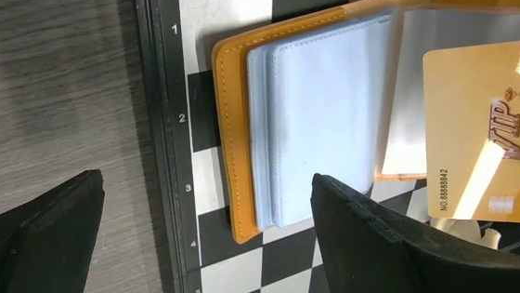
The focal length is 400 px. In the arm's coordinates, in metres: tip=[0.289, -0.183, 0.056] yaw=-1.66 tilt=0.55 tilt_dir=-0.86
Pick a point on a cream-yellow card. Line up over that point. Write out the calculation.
Cream-yellow card: at (514, 94)
Where the gripper would land: (184, 152)
Error right in the image ~ 0.105 m
Error up in the image ~ 0.031 m
Image right, in the arm's axes = (cos(yaw), sin(yaw)) = (cos(-1.66), sin(-1.66)) = (-0.089, -0.996)
Image up, in the arm's axes = (-sin(yaw), cos(yaw)) = (0.996, -0.089)
Move = error right * image right + error up * image up = 0.105 * (-0.089, -0.996) + 0.031 * (0.996, -0.089) = (0.022, -0.107) m
New position = tip + move = (0.289, -0.183) + (0.022, -0.107) = (0.311, -0.290) m
Distance to move = sqrt(0.022**2 + (-0.107)**2) = 0.109 m
Already lined up (within 0.02 m)? 0.109 >= 0.02, so no
